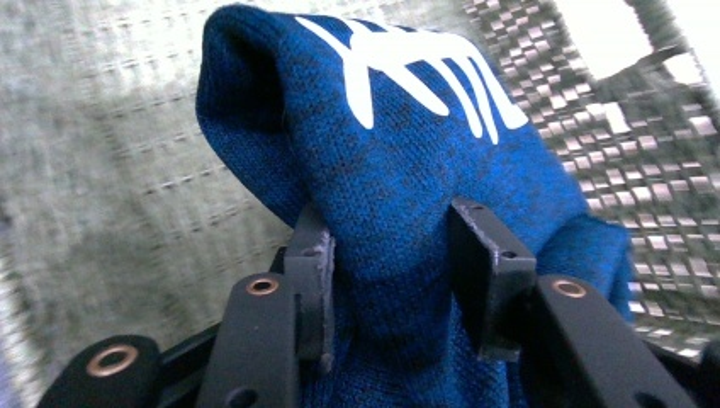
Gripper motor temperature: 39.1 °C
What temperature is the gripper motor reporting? The gripper motor is reporting 39.1 °C.
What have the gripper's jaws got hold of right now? A piece of blue knit fabric
Is the blue knit located at 391,170 less than 20 centimeters from the camera? Answer yes or no. yes
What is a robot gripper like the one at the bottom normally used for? It is used to grasp, hold and move objects.
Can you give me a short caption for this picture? Gripper pinching blue fabric with white markings
